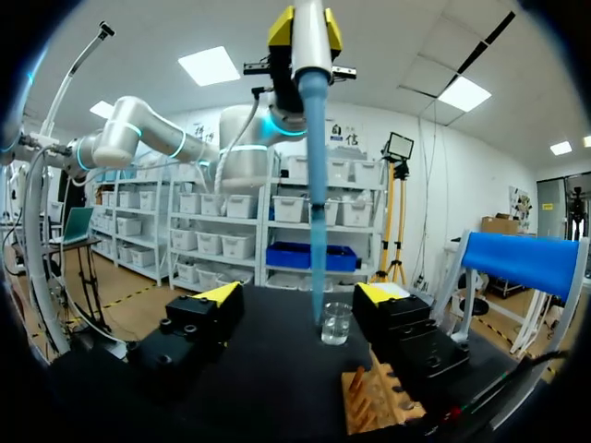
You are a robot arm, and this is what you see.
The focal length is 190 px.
distance camera point 163,124
A rough figure will do. Tell me briefly.
0.4 m, roughly.
how much further back is point 329,332 compared to point 323,77
A rough figure will do. Tell me briefly.
My estimate is 0.3 m.
Quick check: how far is point 329,332 from point 345,148? A rough figure will do. Tell me briefly.
Looks like 2.3 m.
What is the depth value of point 406,204? A rough figure will do. Tell me briefly.
2.2 m from the camera.
Depth to point 150,318, please. A rough figure will do. Tell me briefly.
Depth: 1.2 m.
What distance separates point 345,148 from the camera? A rough figure will do. Tell me briefly.
The camera is 2.3 m from point 345,148.
What's the distance to point 411,281 from the camera position? A rough figure will do. Tell me briefly.
The camera is 2.2 m from point 411,281.
how far is point 411,281 from point 323,77 in real life
A rough figure will do. Tell me briefly.
Somewhere around 2.8 m.
